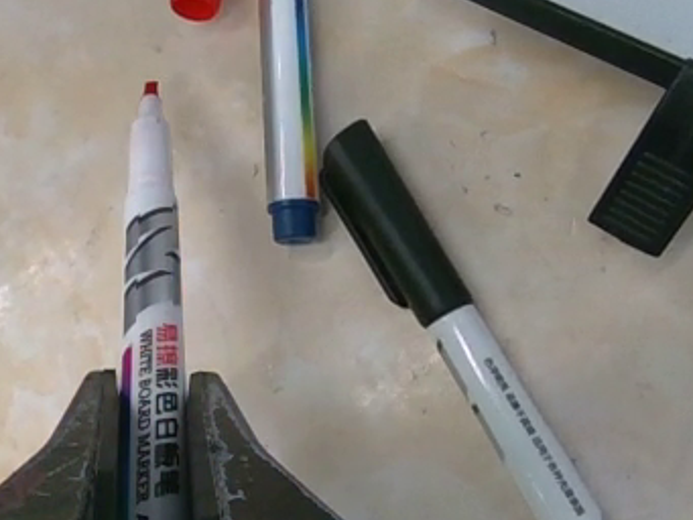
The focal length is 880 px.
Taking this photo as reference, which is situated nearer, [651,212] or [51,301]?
[651,212]

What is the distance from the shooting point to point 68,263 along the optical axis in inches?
7.68

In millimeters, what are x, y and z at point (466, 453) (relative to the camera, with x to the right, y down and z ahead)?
(22, 37, 173)

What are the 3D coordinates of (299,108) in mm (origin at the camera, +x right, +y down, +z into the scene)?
(-10, -31, 181)

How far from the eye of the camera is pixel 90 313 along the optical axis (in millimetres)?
192

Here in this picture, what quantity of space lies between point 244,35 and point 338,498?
101mm

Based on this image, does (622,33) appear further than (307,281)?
No

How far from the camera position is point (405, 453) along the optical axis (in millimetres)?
175

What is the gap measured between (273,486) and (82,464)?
0.02 m

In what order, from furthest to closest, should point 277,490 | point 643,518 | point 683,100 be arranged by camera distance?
point 643,518 > point 683,100 > point 277,490

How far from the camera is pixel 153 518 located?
108 millimetres

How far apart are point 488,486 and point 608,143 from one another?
69 mm

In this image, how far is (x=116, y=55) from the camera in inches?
7.92

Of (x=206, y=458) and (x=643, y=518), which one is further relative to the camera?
(x=643, y=518)

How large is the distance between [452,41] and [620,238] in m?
0.06

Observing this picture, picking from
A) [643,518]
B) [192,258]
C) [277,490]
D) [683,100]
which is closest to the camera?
[277,490]

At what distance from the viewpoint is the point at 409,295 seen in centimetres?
17.1

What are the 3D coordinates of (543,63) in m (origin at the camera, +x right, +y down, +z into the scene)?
(0.038, -0.038, 0.183)

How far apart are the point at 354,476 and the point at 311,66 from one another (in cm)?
8.4

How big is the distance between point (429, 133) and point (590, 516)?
0.257 ft

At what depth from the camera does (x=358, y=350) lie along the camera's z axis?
180 mm

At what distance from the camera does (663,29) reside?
0.504 ft

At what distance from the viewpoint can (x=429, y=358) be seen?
6.97 inches
